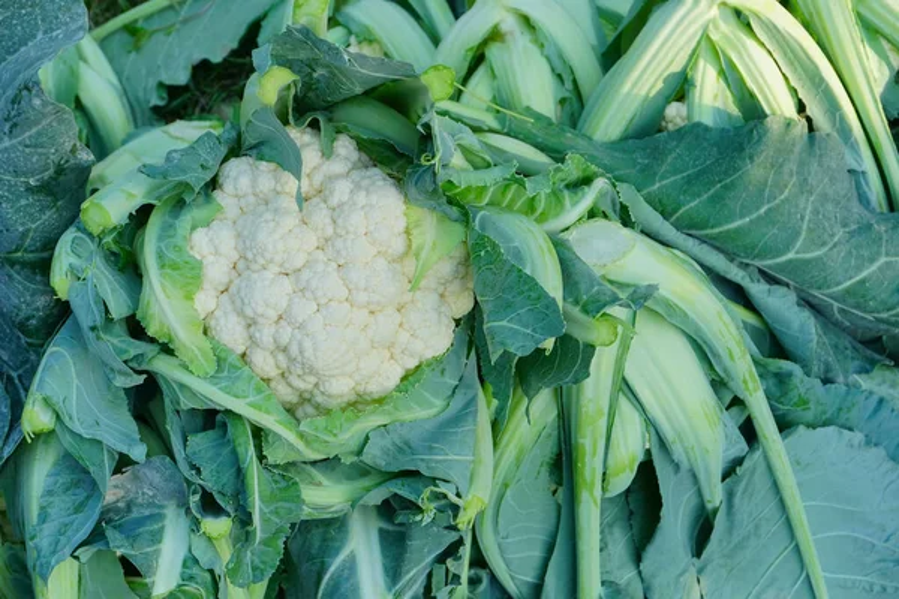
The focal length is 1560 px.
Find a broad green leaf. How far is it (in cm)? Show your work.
Position in the image: (776, 217)
Edge pixels: (597, 146), (896, 286)
Apparent size = sqrt((896 - 597)^2 + (286 - 146)^2) = 330 px
Physical size: about 19.4 cm
Depth = focal length * physical size / apparent size = 1560 * 19.4 / 330 = 91.7 cm
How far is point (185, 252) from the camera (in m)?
0.85
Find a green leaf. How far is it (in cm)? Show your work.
Position in the image: (770, 303)
Edge pixels: (621, 189), (863, 372)
Apparent size = sqrt((863 - 621)^2 + (372 - 189)^2) = 303 px
Physical size: about 18.1 cm
Depth = focal length * physical size / apparent size = 1560 * 18.1 / 303 = 93.2 cm
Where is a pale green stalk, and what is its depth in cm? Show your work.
Position in the image: (677, 400)
Edge pixels: (640, 310), (719, 505)
Apparent size = sqrt((719 - 640)^2 + (505 - 310)^2) = 210 px
Physical size: about 12.1 cm
Depth = focal length * physical size / apparent size = 1560 * 12.1 / 210 = 89.9 cm
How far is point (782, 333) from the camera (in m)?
0.94
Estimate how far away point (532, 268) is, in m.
0.83
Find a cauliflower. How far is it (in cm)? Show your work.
Position in the image: (322, 277)
Edge pixels: (221, 169), (406, 370)
Apparent size = sqrt((406 - 221)^2 + (370 - 169)^2) = 273 px
Physical size: about 15.0 cm
Depth = focal length * physical size / apparent size = 1560 * 15.0 / 273 = 85.7 cm
